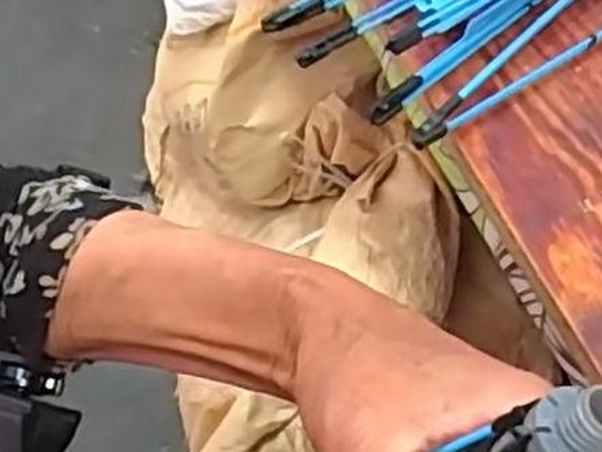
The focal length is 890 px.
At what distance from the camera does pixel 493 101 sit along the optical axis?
1.450 ft

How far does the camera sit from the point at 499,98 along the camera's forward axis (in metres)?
0.442

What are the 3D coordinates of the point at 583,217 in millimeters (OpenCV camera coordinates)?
(128, -5, 396)

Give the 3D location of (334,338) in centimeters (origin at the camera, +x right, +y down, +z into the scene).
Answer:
(1.0, 3.3, 26.4)

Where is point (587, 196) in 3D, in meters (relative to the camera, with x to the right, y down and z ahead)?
(0.133, -0.014, 0.404)

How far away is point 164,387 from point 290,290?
0.974 m

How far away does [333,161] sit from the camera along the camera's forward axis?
33.85 inches

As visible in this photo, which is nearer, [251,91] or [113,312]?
[113,312]

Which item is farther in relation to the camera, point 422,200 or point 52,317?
point 422,200

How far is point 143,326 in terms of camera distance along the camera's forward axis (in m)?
0.328

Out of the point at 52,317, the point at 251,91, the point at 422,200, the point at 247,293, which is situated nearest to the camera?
the point at 247,293

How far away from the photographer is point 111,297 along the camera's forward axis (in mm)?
329

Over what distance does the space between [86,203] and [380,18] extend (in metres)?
0.210

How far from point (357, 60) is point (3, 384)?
0.536m

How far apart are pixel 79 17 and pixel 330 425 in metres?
1.681

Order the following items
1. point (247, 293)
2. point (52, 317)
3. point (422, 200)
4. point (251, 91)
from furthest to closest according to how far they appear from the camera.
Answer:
point (251, 91), point (422, 200), point (52, 317), point (247, 293)

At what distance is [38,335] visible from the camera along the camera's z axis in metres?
0.351

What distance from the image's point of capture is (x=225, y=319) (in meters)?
0.310

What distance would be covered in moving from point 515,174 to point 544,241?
38 mm

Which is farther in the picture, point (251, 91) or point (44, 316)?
point (251, 91)

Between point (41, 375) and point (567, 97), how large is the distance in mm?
278

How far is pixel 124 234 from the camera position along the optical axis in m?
0.331

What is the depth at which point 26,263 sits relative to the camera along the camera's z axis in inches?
13.23
